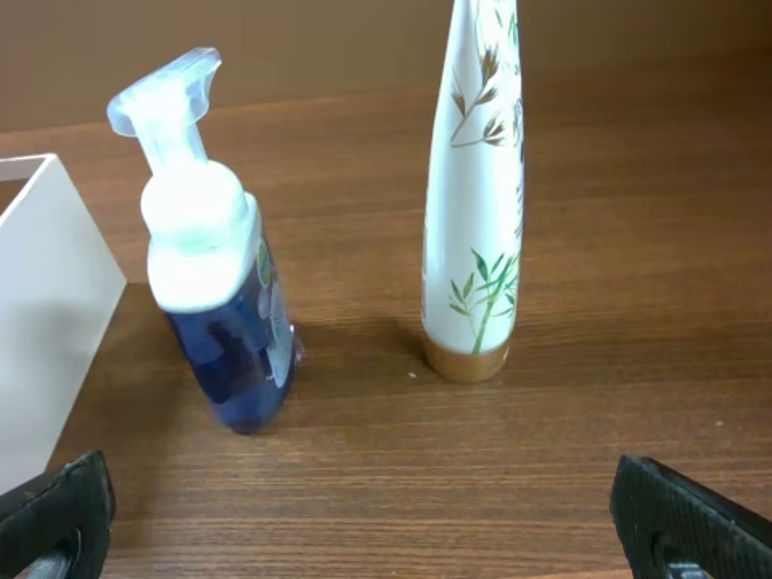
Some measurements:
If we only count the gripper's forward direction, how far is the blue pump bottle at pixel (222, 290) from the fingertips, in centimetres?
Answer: 12.1 centimetres
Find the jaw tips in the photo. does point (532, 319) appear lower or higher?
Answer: higher
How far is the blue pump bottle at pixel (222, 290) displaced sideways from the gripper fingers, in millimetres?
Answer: 63 millimetres to the left
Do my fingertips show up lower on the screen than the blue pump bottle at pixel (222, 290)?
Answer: yes
